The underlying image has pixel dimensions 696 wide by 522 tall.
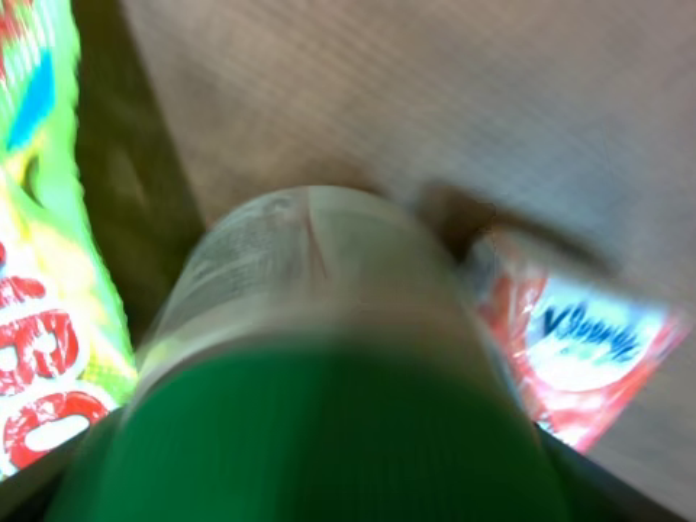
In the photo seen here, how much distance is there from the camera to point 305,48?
0.103 meters

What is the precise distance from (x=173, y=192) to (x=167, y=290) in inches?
1.07

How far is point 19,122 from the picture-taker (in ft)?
0.274

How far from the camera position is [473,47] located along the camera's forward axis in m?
0.110

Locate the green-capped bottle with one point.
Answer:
(309, 364)

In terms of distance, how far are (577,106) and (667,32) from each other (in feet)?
0.084

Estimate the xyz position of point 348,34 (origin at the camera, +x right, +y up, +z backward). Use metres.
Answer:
(0.000, 0.050, -0.103)

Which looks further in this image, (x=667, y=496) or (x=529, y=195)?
(x=667, y=496)

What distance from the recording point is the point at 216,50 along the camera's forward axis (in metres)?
0.099

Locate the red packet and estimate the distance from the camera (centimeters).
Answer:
(576, 355), 12.1 centimeters

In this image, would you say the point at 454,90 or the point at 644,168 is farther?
the point at 644,168

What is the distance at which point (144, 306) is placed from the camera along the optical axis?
123 mm

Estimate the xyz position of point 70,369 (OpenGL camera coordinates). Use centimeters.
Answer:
(-6.4, -2.5, -10.4)

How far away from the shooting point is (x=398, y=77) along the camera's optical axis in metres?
0.110

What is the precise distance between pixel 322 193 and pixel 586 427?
0.316 ft

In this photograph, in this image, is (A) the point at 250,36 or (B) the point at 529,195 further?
(B) the point at 529,195

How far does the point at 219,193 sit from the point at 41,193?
0.127 ft

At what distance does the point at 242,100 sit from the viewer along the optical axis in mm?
105

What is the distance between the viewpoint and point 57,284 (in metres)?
0.096
